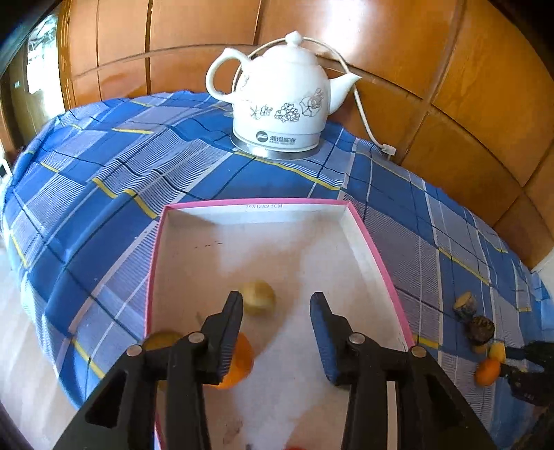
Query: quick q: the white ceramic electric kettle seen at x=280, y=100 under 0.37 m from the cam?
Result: Yes.
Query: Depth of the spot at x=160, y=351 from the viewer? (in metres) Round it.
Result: 0.07
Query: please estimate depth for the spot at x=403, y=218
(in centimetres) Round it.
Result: 27
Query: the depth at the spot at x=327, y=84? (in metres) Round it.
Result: 0.24
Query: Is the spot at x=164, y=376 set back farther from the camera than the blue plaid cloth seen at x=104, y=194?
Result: No.
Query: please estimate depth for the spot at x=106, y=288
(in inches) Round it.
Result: 6
